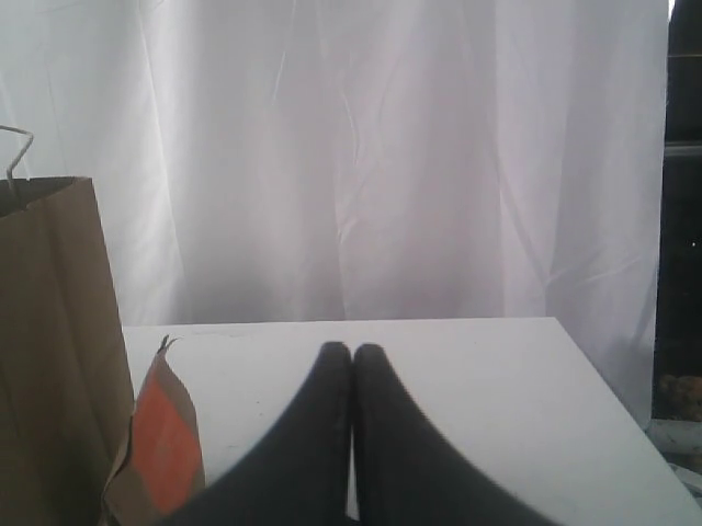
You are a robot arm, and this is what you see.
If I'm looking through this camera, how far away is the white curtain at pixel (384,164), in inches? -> 30 in
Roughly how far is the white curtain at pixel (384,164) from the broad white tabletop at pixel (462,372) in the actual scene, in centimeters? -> 31 cm
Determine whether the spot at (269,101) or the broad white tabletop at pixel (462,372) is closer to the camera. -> the broad white tabletop at pixel (462,372)
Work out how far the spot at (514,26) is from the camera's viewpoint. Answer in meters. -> 0.70 m
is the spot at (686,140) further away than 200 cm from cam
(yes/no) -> no
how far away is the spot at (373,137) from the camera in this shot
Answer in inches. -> 30 in
